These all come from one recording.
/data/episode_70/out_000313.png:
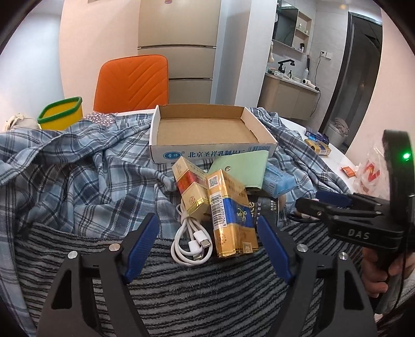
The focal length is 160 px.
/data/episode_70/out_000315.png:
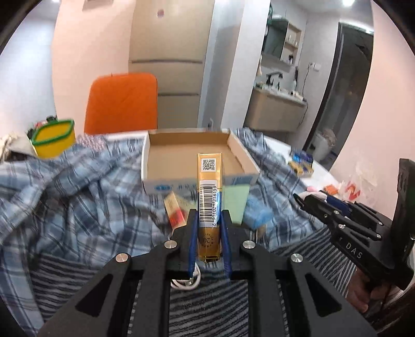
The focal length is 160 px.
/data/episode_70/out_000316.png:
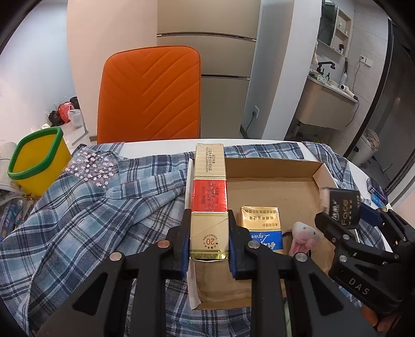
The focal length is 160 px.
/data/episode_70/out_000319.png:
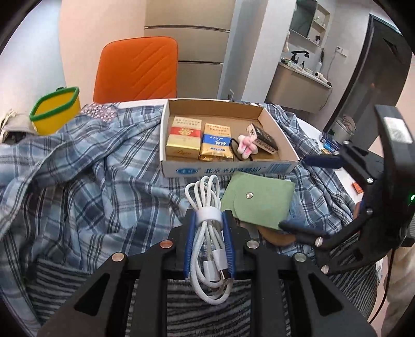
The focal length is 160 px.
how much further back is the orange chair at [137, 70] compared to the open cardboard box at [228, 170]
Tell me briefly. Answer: Close to 229mm.
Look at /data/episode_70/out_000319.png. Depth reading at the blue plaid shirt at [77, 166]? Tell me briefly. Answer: The depth is 177mm.
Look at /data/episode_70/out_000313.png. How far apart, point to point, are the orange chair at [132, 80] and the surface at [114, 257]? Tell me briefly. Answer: The distance is about 693mm.
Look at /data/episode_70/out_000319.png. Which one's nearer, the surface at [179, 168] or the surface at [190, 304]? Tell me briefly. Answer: It's the surface at [190, 304].
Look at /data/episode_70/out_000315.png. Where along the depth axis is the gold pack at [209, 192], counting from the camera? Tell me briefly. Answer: Estimated at 109mm.
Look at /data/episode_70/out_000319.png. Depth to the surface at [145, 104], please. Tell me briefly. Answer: It's roughly 374mm from the lens.
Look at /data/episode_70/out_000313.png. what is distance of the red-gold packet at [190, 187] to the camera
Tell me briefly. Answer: Depth: 170mm.
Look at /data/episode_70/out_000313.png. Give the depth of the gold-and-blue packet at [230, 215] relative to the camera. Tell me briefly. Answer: Close to 135mm.
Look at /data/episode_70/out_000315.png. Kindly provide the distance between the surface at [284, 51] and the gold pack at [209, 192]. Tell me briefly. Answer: That's roughly 2168mm.
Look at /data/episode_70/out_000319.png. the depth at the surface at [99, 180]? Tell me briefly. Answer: It's about 191mm away.
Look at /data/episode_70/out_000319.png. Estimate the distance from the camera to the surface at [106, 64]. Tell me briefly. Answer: 429mm or so.
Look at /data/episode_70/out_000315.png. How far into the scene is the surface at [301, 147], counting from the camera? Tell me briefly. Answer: Estimated at 1828mm.
